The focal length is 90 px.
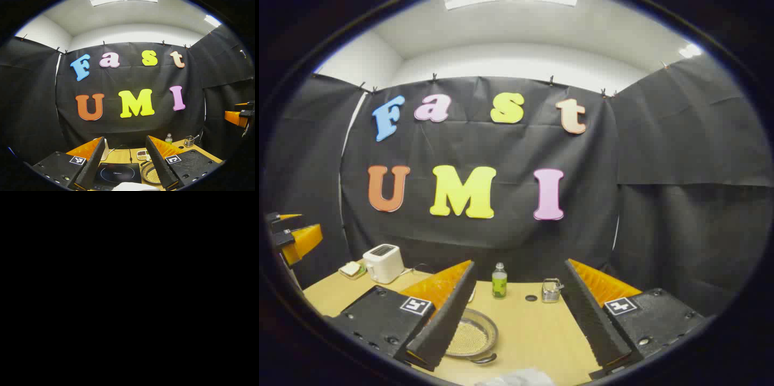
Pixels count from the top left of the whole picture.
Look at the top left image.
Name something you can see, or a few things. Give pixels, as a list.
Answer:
- induction cooktop (117, 173)

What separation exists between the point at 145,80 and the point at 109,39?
843 mm

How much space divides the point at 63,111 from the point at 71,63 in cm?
62.3

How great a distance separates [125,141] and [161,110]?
490 mm

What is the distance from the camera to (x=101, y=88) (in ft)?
2.700

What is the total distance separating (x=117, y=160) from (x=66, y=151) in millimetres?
608

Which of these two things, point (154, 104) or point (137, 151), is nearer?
point (137, 151)

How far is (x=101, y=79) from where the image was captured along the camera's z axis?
83.4 centimetres

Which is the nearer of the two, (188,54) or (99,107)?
(99,107)

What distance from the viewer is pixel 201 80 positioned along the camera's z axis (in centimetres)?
85.1

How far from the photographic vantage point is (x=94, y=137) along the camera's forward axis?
745mm

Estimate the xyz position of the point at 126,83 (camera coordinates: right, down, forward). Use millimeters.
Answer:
(-8, -130, 843)

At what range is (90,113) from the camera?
2.562 feet

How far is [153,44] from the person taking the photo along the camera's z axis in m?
0.907

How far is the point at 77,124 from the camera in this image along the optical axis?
74.8 cm

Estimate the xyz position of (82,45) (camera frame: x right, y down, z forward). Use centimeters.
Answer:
(-64.1, -82.2, 97.7)

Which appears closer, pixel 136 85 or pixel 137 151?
pixel 137 151

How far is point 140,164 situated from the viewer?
439mm
